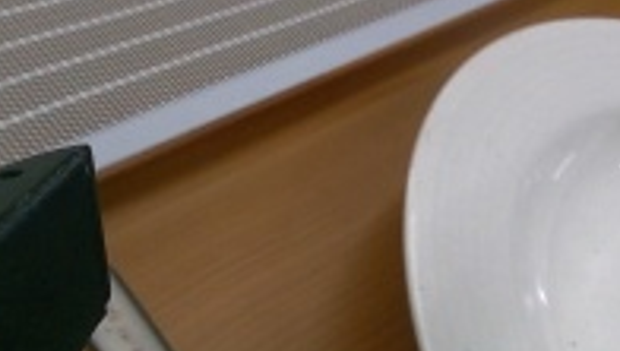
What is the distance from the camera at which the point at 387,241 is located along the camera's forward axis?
0.18 meters

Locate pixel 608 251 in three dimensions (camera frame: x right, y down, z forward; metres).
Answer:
(0.087, 0.022, 0.192)

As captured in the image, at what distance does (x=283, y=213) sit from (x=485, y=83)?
6.5 centimetres

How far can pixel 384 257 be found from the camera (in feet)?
0.59

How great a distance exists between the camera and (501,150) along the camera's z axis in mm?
174

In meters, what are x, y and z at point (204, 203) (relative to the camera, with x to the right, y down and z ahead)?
(-0.026, 0.007, 0.177)

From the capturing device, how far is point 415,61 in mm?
230

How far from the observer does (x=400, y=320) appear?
0.555ft

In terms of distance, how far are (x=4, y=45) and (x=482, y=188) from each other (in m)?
0.14

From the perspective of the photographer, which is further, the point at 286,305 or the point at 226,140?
the point at 226,140

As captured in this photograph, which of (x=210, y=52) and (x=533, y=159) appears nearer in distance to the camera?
(x=533, y=159)

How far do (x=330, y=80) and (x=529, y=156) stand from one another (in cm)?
6.2

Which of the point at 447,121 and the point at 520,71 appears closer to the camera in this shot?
the point at 447,121

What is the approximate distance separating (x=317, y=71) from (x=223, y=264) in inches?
3.29

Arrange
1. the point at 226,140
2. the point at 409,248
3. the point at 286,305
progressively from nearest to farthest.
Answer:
the point at 409,248 < the point at 286,305 < the point at 226,140

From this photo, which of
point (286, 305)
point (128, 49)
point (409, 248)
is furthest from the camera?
point (128, 49)

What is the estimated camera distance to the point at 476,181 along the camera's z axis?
164 mm

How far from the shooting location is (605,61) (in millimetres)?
210

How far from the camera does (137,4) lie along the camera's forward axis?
0.734 ft

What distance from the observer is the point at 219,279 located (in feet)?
0.54

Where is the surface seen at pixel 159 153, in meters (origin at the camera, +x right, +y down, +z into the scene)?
(-0.036, -0.006, 0.171)

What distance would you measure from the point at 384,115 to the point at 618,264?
8.2cm

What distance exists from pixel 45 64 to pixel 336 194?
3.53 inches
